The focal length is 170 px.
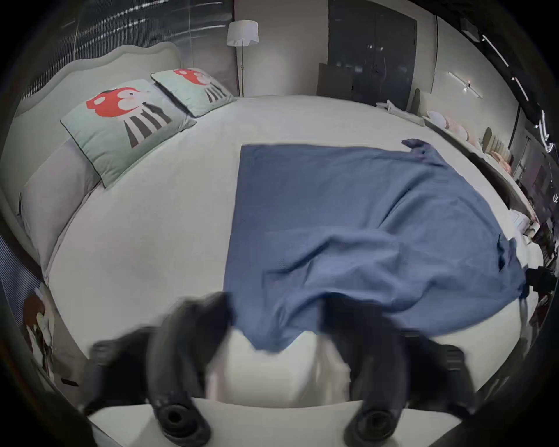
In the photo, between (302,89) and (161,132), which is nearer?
(161,132)

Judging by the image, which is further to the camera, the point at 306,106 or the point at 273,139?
the point at 306,106

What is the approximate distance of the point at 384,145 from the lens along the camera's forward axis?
0.347m

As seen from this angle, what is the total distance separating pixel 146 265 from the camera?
0.502ft

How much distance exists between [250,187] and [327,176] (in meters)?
0.119

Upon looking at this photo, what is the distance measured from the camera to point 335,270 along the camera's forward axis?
156mm

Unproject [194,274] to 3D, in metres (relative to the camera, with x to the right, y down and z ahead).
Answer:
(-0.088, 0.053, 0.151)

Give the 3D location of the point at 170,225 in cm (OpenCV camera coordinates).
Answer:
(-14.7, 0.3, 19.2)

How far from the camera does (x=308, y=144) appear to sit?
0.319 metres

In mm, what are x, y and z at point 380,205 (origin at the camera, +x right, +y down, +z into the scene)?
(139, -24, 203)

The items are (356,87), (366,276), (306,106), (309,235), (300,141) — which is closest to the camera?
(366,276)

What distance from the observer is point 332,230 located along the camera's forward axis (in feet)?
0.607

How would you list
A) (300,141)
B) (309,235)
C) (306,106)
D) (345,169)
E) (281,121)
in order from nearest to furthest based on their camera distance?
(309,235), (345,169), (300,141), (281,121), (306,106)

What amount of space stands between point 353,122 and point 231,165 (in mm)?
476

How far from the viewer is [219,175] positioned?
0.258 meters

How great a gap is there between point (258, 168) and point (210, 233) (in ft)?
0.459

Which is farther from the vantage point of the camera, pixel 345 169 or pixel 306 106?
pixel 306 106

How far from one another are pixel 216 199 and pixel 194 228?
54 mm

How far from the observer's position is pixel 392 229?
193 millimetres

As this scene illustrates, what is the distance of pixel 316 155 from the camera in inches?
11.33

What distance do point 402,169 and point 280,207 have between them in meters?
0.266

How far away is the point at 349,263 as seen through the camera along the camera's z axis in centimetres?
16.0

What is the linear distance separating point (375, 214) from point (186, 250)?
0.246 m
